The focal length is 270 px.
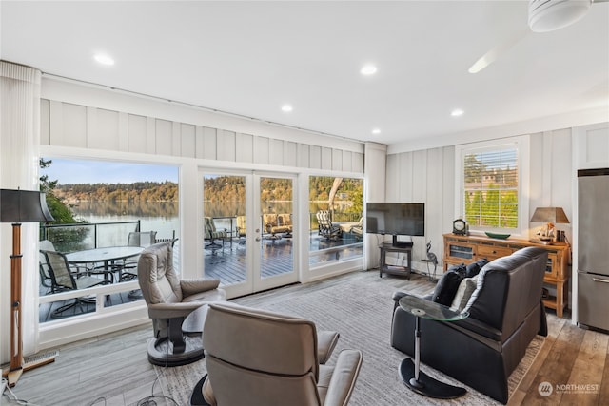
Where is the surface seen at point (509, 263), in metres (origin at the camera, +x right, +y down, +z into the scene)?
(1.66, 0.49, 2.21)

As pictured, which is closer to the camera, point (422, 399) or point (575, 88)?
point (422, 399)

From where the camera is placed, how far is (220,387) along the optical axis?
122 cm

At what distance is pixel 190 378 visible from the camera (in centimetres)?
233

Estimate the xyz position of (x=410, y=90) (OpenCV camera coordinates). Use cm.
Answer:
(122, -129, 313)

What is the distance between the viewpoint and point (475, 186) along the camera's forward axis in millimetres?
4918

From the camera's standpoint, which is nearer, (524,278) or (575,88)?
(524,278)

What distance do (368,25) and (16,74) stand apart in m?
3.18

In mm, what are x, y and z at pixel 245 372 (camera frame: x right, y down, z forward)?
(-245, 708, 1142)

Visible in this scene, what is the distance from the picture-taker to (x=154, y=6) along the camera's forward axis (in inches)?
70.4

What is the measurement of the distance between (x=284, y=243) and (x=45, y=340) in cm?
316

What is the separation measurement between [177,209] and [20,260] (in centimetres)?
159

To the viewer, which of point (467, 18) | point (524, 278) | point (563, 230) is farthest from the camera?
point (563, 230)

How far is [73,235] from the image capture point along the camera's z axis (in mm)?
3199

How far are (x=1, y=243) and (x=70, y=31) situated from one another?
6.59 feet

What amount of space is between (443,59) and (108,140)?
3613mm

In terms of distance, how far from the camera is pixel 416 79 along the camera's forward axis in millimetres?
2836

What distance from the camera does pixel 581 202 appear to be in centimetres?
327

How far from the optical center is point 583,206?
10.7ft

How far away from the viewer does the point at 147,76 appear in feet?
9.09

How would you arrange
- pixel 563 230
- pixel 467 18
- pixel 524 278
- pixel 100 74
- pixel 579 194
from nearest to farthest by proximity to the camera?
pixel 467 18 < pixel 524 278 < pixel 100 74 < pixel 579 194 < pixel 563 230

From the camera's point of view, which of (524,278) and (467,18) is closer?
(467,18)

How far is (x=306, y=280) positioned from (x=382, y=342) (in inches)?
88.0
